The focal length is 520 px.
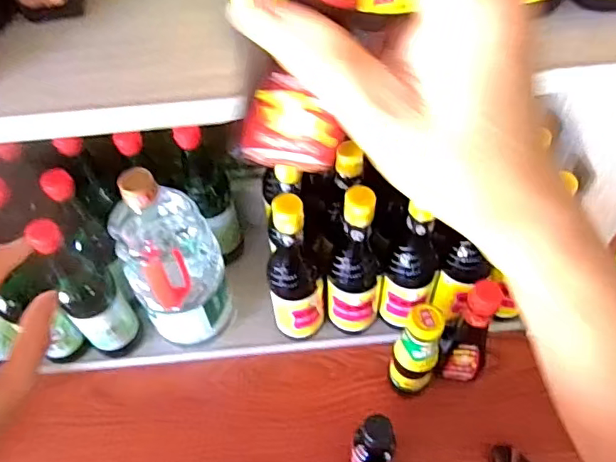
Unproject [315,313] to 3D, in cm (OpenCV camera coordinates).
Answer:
(1.0, 10.5, 66.5)

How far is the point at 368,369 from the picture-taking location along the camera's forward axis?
704 mm

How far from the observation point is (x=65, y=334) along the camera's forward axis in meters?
0.66

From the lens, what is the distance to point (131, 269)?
0.61 metres

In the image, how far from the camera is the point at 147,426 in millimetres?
659

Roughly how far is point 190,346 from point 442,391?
338mm

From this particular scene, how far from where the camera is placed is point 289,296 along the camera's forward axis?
0.61 meters

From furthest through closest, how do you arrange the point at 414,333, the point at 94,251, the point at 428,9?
the point at 94,251, the point at 414,333, the point at 428,9

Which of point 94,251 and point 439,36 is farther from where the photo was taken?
point 94,251

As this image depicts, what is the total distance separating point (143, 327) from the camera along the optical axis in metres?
0.71

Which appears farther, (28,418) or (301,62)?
(28,418)

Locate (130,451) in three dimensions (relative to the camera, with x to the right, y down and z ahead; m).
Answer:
(-0.221, 0.274, 0.644)

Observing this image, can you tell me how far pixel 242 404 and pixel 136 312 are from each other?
18.6 centimetres

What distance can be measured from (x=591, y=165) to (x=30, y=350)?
1.735 ft

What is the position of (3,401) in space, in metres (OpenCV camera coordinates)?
(-0.164, 0.092, 0.278)

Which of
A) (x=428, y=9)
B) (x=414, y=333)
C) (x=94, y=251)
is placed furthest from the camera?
(x=94, y=251)

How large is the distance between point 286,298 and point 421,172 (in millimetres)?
444

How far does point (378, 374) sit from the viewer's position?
697 mm

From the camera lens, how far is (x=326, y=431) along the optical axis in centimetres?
66.6

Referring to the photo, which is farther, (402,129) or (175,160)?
(175,160)

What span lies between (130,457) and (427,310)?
408mm

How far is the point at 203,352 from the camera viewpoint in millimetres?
702

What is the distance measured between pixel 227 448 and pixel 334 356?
18.4 centimetres
